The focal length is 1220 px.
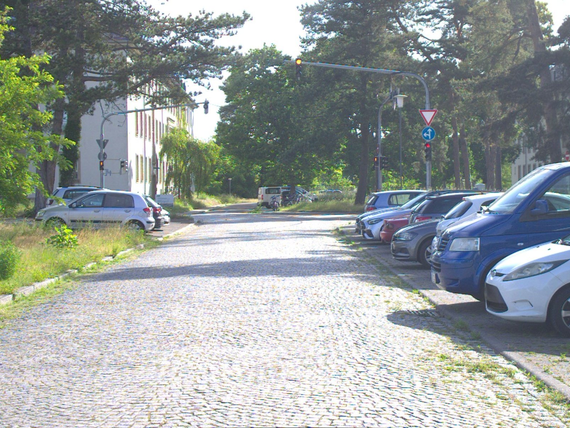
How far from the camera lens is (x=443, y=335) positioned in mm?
13647

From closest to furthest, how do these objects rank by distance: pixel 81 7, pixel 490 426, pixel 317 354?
pixel 490 426
pixel 317 354
pixel 81 7

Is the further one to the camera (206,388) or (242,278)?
(242,278)

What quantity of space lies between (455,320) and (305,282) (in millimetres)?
4738

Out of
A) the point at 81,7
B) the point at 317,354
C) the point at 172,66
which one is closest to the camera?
the point at 317,354

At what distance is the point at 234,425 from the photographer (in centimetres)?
793

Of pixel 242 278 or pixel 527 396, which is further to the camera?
pixel 242 278

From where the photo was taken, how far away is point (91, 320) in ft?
48.7

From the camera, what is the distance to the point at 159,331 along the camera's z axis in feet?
43.2

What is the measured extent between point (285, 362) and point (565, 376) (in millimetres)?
2483

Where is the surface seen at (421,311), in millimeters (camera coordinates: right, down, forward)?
(1837, 1309, 16469)

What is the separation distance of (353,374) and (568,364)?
7.35 feet

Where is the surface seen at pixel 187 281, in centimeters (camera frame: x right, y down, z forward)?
(-162, 112, 2022)

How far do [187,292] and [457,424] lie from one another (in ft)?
34.2

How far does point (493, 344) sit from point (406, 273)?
1003cm

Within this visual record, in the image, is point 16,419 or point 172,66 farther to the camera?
point 172,66

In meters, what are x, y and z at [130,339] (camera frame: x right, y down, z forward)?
(-1.58, 1.28, 12.52)

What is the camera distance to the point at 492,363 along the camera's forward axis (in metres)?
11.1

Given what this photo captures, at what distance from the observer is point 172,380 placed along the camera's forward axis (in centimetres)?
993

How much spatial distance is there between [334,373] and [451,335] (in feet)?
12.1

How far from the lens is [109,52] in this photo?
57734 millimetres

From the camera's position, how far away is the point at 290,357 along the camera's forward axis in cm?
1163

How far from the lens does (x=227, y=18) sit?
198ft
